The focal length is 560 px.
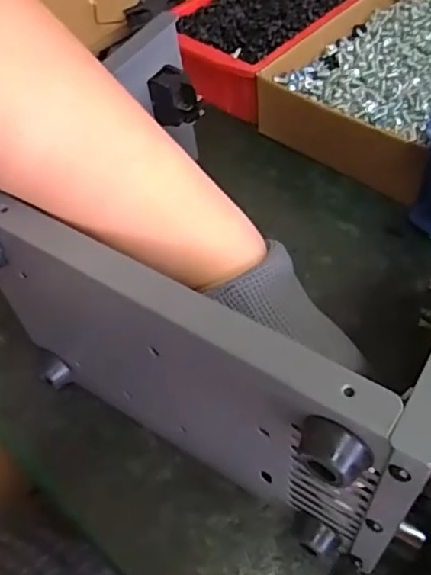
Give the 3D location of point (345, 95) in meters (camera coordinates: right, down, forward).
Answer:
(0.110, -0.160, 0.478)

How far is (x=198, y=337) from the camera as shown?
0.653ft

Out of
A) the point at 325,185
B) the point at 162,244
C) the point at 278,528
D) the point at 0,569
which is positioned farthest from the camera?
the point at 325,185

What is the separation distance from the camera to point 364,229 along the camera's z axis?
41.9cm

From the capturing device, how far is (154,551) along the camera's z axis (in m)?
0.298

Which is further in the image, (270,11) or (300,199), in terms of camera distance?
(270,11)

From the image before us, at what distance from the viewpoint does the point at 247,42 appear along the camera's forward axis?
496mm

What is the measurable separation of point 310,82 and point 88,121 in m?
0.309

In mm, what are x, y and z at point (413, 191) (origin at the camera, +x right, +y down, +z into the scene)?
(147, -71, 417)

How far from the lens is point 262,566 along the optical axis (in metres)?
0.285

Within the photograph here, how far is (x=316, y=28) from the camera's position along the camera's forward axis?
495mm

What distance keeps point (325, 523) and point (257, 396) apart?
102 mm

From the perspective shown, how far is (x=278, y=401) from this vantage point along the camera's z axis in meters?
0.194

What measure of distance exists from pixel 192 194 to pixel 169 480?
0.171 m

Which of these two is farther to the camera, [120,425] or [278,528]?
[120,425]

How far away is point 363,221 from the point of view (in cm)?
42.2

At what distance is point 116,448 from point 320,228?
21.8cm

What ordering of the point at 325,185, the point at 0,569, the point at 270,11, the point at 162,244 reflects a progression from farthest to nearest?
the point at 270,11, the point at 325,185, the point at 0,569, the point at 162,244

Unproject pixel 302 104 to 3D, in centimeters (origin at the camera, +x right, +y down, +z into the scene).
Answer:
(6.9, -14.4, 45.0)

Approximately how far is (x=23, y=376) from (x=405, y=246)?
0.281m

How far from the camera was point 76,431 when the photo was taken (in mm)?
346

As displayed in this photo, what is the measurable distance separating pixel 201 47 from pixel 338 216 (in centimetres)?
19.3

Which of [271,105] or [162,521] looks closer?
[162,521]
